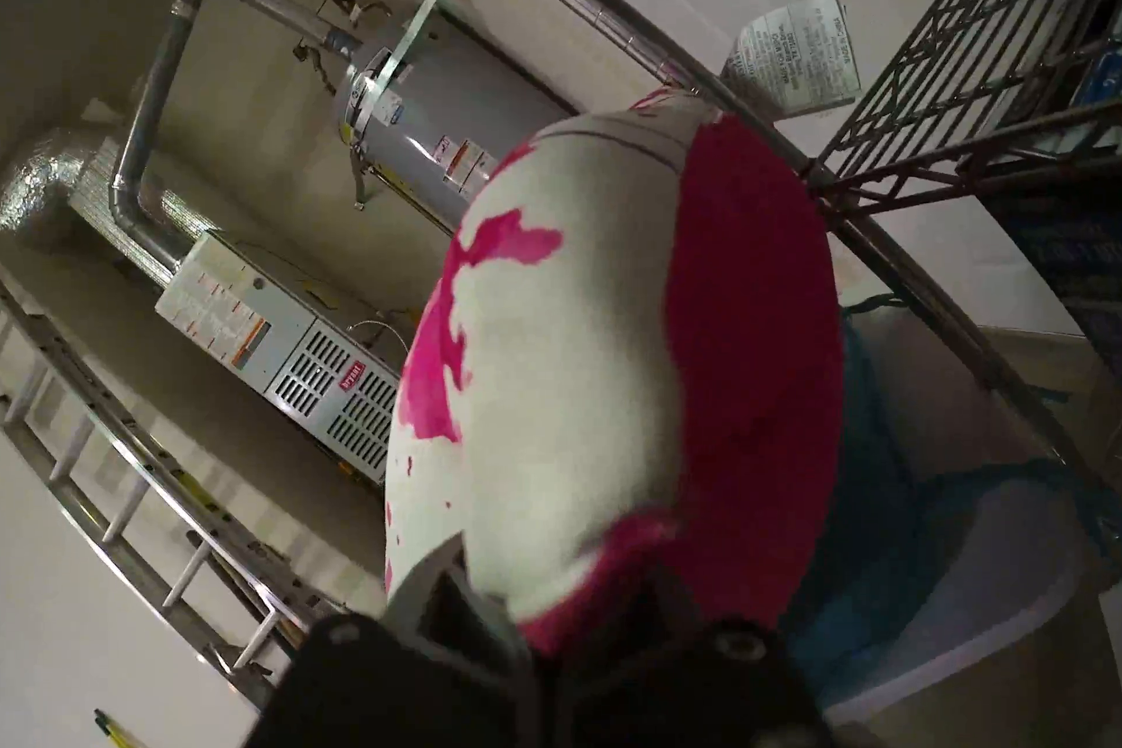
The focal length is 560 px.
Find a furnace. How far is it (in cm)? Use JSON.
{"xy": [285, 360], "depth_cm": 190.0}
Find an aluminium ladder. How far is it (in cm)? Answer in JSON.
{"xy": [122, 515], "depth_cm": 170.2}
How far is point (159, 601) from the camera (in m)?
1.67
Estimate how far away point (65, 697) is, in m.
1.94
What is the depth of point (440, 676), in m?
0.07
